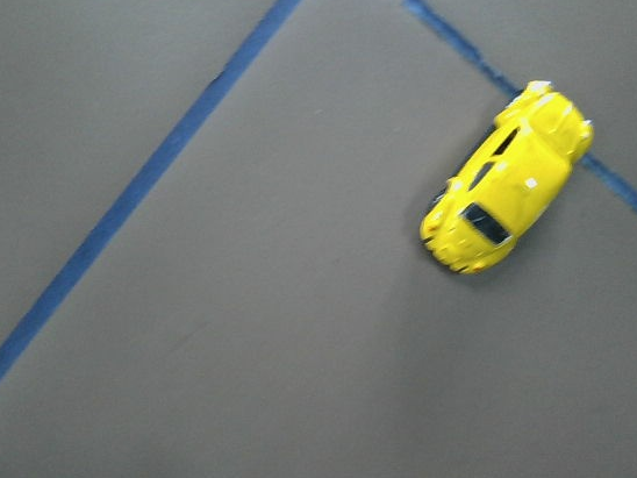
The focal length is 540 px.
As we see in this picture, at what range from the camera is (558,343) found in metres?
0.304

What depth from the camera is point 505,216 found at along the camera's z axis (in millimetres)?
264

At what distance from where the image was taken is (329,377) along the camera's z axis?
0.921ft

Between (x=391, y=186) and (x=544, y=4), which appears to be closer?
(x=391, y=186)

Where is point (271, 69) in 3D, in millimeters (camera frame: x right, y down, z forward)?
(-24, -88, 282)

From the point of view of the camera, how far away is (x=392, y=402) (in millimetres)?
286

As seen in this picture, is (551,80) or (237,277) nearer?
(237,277)

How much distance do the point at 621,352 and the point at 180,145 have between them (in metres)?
0.271

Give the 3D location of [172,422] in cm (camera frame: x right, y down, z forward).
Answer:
(-7.2, 9.1, 26.6)

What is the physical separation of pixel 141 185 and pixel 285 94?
8.7 centimetres

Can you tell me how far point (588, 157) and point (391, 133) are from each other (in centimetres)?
11.8

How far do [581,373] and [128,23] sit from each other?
307 millimetres

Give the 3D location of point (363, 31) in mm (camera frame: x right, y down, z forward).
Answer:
(24, -111, 292)

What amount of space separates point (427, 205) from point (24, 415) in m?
0.227

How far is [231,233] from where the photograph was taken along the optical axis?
27.5 centimetres

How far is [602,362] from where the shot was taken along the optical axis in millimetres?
308

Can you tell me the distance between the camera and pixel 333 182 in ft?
0.937

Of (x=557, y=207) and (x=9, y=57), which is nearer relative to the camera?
(x=9, y=57)

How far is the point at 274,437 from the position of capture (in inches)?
10.81

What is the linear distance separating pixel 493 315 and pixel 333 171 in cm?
11.9

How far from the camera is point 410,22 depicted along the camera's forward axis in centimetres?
29.7
